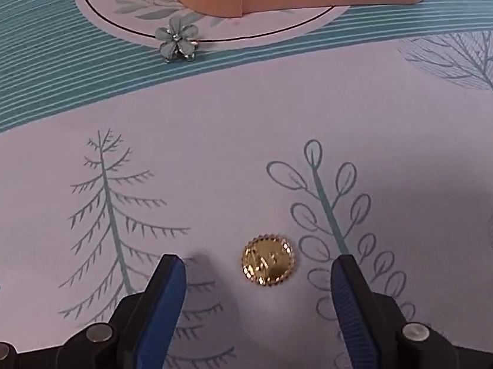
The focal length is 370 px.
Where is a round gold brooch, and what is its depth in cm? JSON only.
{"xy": [267, 255], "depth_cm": 13.5}
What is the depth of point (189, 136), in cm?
15.8
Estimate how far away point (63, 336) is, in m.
0.117
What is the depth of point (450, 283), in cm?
13.5
